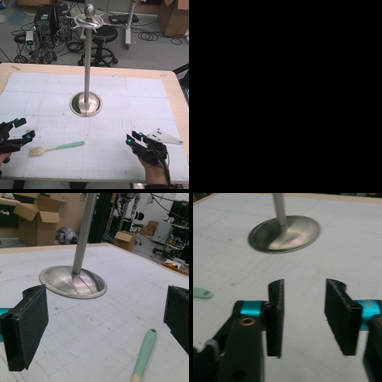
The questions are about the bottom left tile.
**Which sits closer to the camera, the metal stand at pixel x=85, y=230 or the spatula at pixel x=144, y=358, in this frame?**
spatula

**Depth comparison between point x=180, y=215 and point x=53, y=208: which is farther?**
point x=180, y=215

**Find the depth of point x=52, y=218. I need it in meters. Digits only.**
2.09

